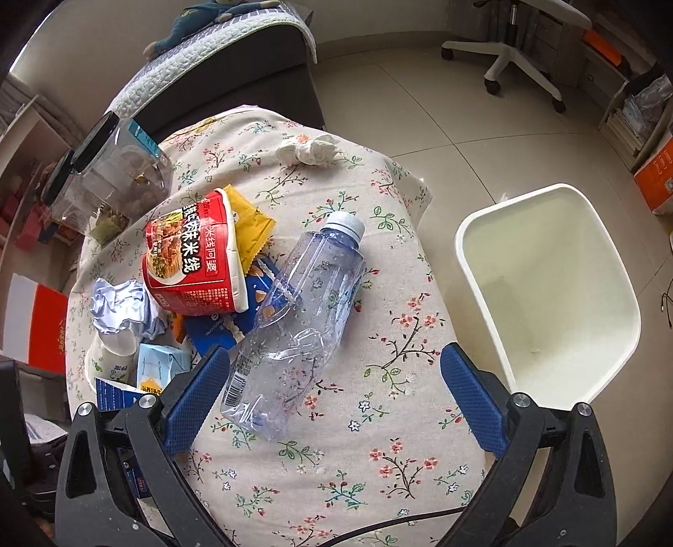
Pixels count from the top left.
Q: In OpenGL-style texture coordinates with v = 0 at the bottom of the image, which has the greater v, the bottle at column 299, row 320 or the tissue wad at column 311, row 150?
1) the bottle
2) the tissue wad
A: 2
Q: With the camera held level facing north, which way from centre lies the white bin at column 547, row 295, east or west?
1) east
2) west
A: 1
